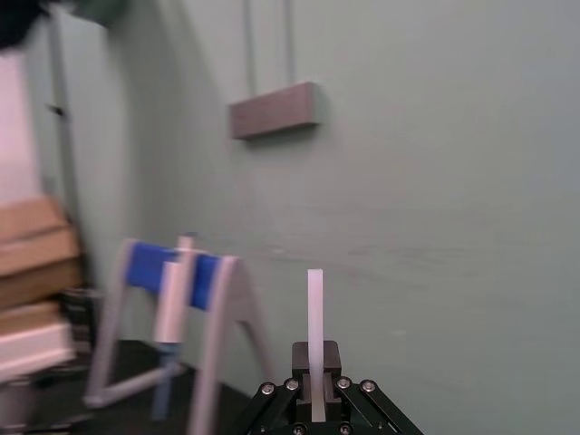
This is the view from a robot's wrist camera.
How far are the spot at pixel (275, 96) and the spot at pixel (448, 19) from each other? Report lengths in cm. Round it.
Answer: Roughly 37 centimetres.
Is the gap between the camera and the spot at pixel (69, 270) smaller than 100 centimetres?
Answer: No.
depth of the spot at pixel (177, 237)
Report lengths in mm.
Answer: Roughly 1211 millimetres.
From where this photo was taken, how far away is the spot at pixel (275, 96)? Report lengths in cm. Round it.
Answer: Around 81 centimetres.
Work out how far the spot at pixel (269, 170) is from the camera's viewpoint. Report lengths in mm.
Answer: It's roughly 893 millimetres from the lens.
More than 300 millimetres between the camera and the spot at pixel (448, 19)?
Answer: Yes.
